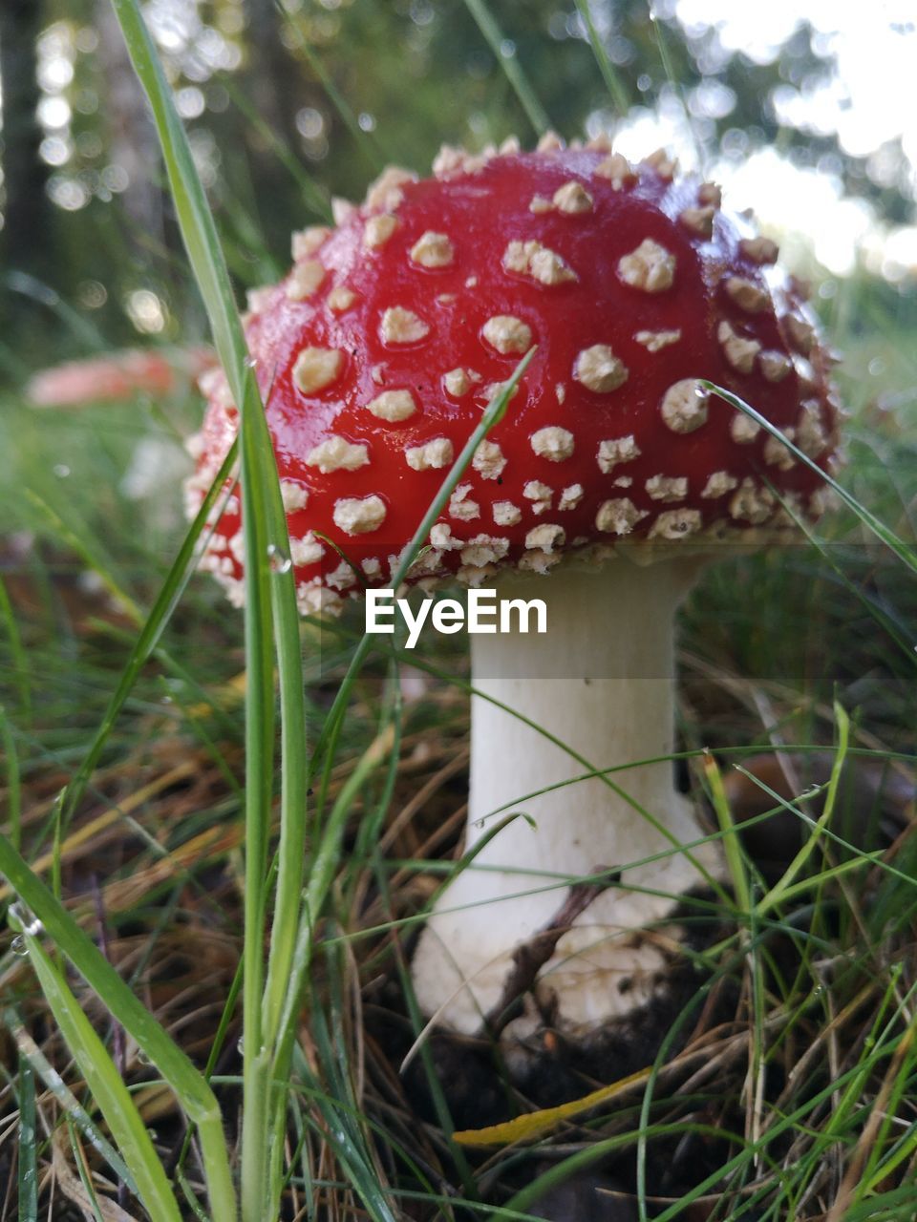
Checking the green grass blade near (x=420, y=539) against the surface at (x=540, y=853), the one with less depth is the green grass blade near (x=420, y=539).
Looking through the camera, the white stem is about 20.6 cm away.
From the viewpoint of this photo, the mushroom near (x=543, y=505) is 16.6 cm away.
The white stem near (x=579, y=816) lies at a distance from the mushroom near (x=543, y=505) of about 6.4 cm.
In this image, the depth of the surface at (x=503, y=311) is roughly 16.8 cm.
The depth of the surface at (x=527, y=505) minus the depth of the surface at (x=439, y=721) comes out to -8.7 cm.
